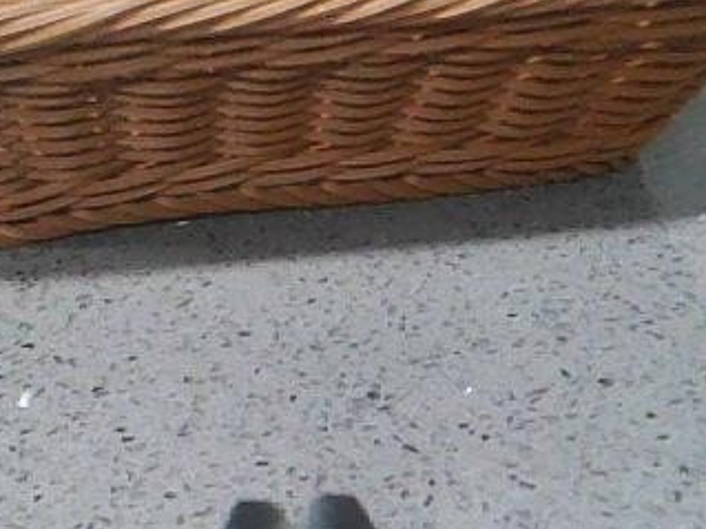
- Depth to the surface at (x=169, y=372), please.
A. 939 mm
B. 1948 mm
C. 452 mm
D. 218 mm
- D
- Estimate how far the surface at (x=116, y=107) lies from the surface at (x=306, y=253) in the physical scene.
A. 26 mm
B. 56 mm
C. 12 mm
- B
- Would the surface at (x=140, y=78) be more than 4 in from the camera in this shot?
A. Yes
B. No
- A
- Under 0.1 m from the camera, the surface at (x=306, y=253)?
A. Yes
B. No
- B
